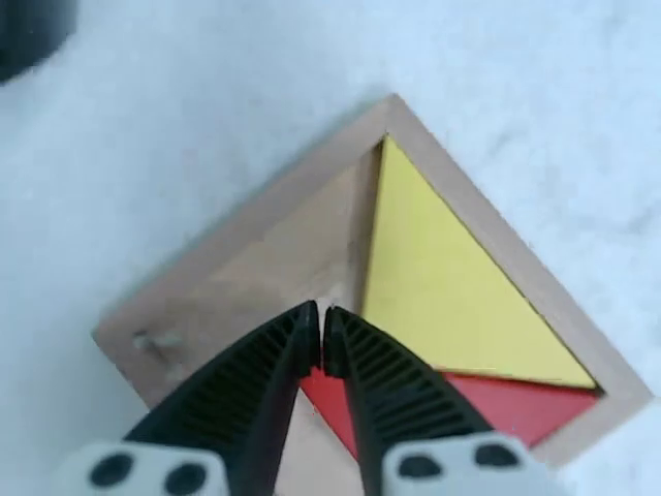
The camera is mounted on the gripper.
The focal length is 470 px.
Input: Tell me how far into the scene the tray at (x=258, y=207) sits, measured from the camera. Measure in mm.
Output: The camera sees the tray at (x=258, y=207) at a depth of 161 millimeters.
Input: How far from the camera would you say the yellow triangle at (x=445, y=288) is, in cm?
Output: In camera coordinates, the yellow triangle at (x=445, y=288) has a depth of 15.6 centimeters.
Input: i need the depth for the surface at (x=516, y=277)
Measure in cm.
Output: From the lens, the surface at (x=516, y=277) is about 15.6 centimeters away.
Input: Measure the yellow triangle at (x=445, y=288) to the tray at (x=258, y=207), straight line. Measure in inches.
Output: The distance of the yellow triangle at (x=445, y=288) from the tray at (x=258, y=207) is about 2.7 inches.
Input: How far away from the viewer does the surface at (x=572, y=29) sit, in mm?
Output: The range from the camera to the surface at (x=572, y=29) is 162 millimeters.
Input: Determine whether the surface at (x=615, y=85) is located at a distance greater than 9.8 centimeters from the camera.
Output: Yes.
